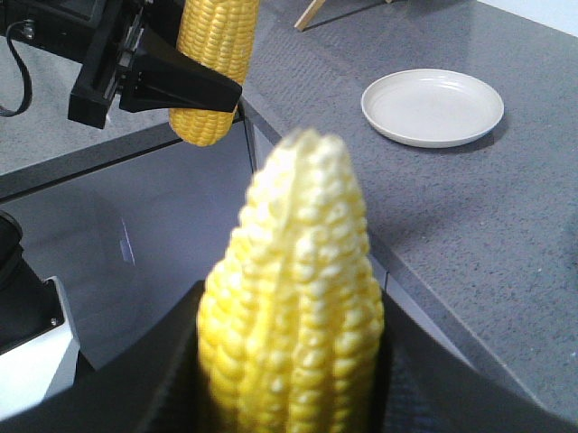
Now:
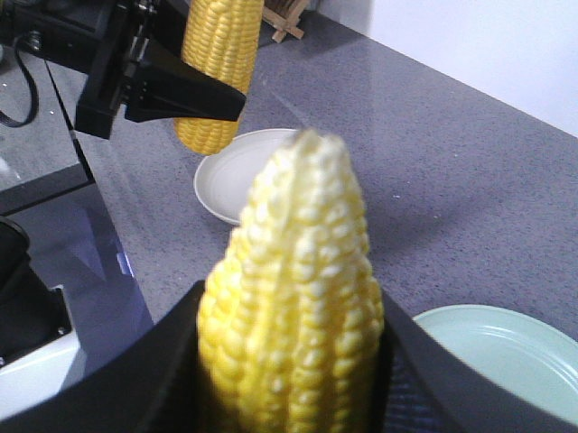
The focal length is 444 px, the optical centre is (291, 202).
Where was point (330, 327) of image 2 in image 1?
moved
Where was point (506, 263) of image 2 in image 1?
[498, 257]
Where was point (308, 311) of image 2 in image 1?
moved
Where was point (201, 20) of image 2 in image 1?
[198, 9]
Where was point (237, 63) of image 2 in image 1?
[233, 53]
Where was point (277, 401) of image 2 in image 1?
moved
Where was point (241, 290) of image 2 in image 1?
moved
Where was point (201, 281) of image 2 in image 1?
on the gripper
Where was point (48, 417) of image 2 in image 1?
on the gripper
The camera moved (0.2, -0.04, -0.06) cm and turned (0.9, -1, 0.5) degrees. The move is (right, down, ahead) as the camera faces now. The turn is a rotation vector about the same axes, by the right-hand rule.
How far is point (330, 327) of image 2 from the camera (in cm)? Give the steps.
In image 1: it moved, so can't triangulate
Estimated depth ≈ 8.0 cm
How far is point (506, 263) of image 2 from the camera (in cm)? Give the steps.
In image 1: (498, 257)
Lens distortion: small
Corrected for the turn = (498, 257) rotated by (-0.9, 1, -0.5) degrees = (508, 263)
Shift in x = 508 − 506 = 2 px, too small to triangulate
Estimated depth ≈ 48.3 cm
